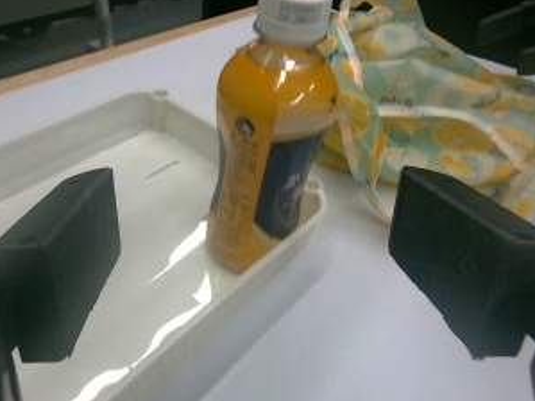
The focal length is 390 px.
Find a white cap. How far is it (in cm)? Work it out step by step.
Position in the image: (292, 8)
Endpoints: (256, 16), (328, 16)
Span in the image = 328 - 256 = 72 px
Physical span ~ 2.9 cm
Distance from the camera = focal length * physical span / span in the image = 390 * 2.9 / 72 = 15.7 cm
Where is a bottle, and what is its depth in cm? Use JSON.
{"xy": [276, 81], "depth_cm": 16.9}
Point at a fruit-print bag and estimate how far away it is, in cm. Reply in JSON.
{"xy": [460, 120], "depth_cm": 30.4}
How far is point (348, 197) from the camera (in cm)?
32.3
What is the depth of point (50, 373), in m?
0.20
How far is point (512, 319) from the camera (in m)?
0.07
